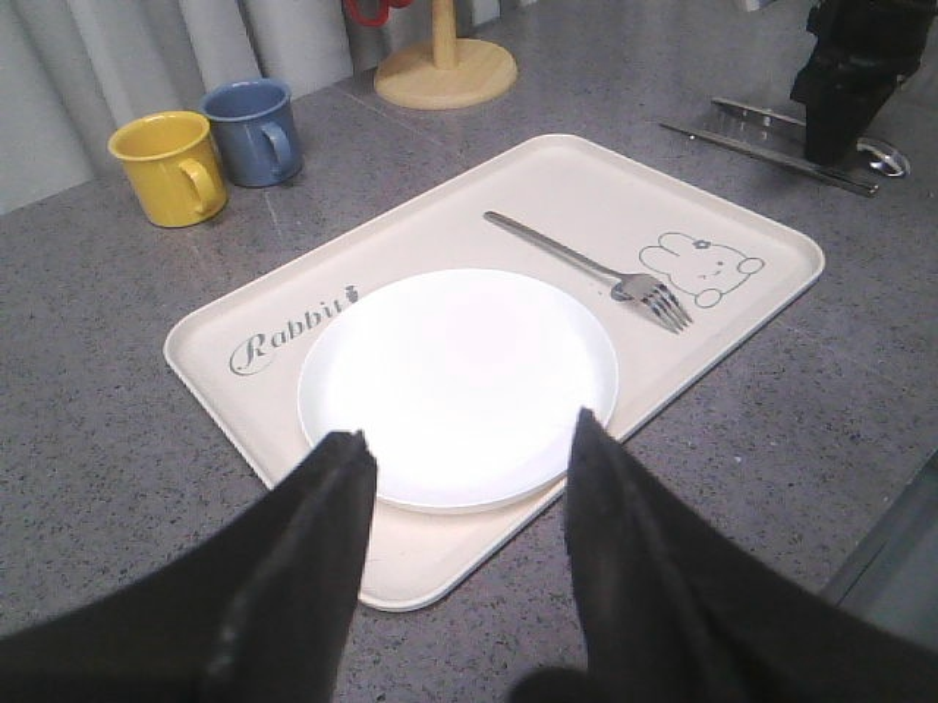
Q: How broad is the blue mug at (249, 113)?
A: ~6.3 cm
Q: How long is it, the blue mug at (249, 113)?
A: ~9.2 cm
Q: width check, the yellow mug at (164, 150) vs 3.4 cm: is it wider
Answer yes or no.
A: yes
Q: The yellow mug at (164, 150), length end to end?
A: ~9.2 cm
